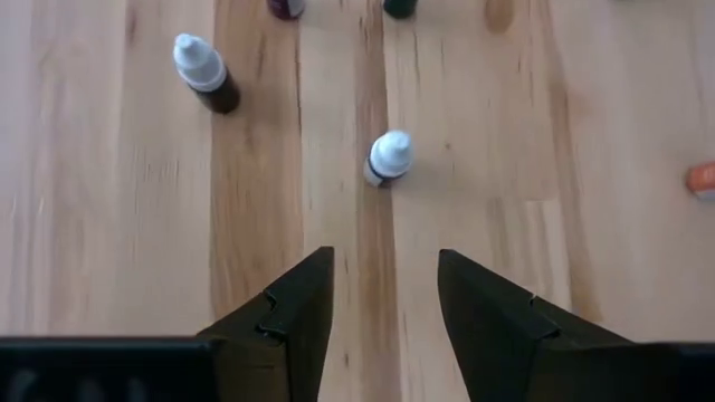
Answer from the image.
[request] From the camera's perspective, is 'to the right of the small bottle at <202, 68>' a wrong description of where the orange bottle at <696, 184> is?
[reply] no
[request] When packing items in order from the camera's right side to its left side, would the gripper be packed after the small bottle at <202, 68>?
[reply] no
